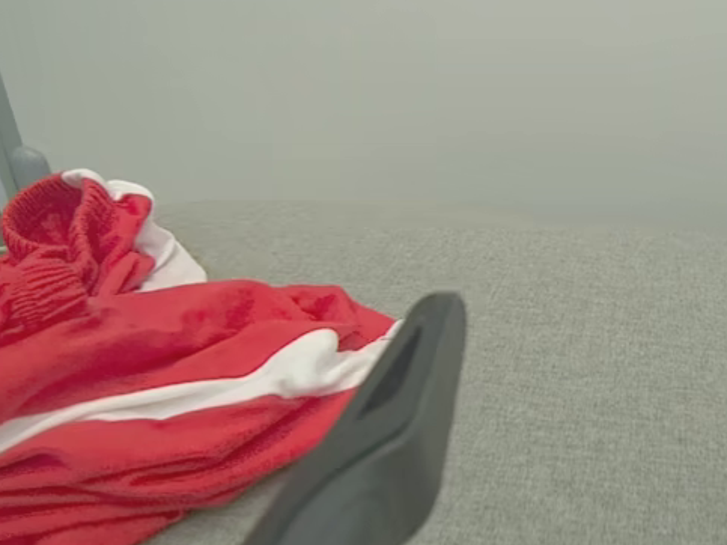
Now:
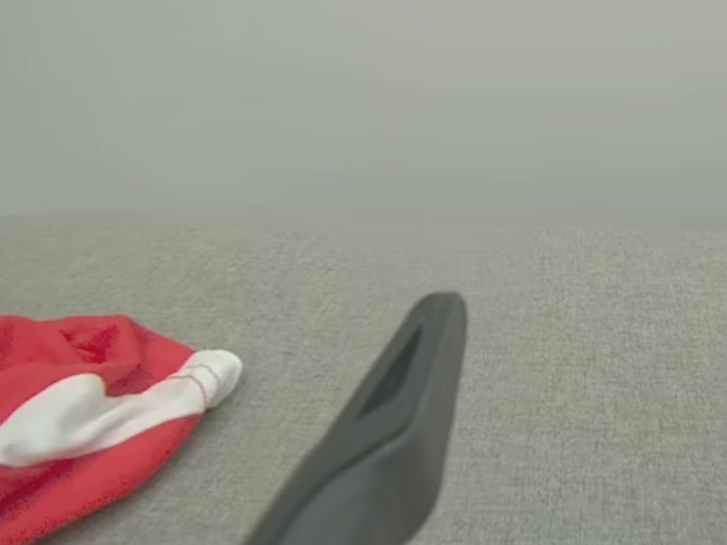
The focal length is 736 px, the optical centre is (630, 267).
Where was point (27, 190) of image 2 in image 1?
[186, 180]
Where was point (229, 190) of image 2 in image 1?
[364, 188]
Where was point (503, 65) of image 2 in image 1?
[623, 81]
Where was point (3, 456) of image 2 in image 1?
[278, 388]
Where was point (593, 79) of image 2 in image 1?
[706, 96]
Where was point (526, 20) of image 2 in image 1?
[647, 40]
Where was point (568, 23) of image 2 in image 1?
[686, 43]
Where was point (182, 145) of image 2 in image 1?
[326, 145]
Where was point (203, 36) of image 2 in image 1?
[354, 48]
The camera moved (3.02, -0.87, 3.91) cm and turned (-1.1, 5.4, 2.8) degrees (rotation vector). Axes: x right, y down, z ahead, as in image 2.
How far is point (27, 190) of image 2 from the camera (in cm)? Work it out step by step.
Match in image 1: (186, 180)
Lens distortion: too large to triangulate
Depth ≈ 69.8 cm
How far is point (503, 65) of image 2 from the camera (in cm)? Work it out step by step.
Match in image 1: (623, 81)
Lens distortion: small
With the camera's turn undone = (623, 81) rotated by (1.1, -5.4, -2.8) degrees = (544, 67)
Parallax in x = 544 − 503 = 41 px
Pixels from centre = 544 − 630 = -86 px
Depth = (focal length × move right − pixels from centre × move ahead) ÷ parallax = (736 × 3.02 − (-86) × 3.91) ÷ 41 = (2222.72 − (-336.26)) ÷ 41 = 2558.98 ÷ 41 = 62.4 cm
